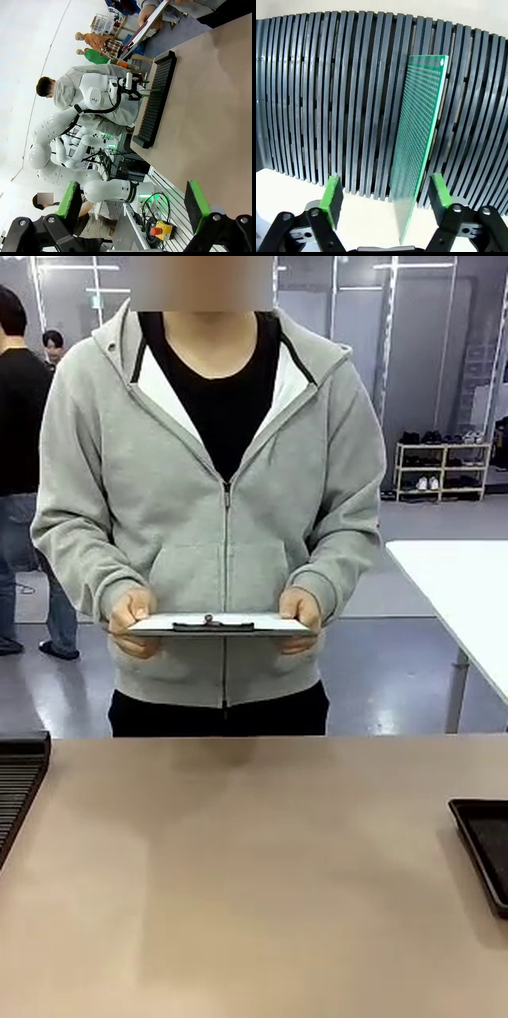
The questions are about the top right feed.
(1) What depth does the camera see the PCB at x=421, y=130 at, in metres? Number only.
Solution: 0.100
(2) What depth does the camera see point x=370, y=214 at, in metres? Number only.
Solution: 0.225
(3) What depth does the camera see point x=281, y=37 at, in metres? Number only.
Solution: 0.153
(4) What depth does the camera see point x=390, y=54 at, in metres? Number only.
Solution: 0.150
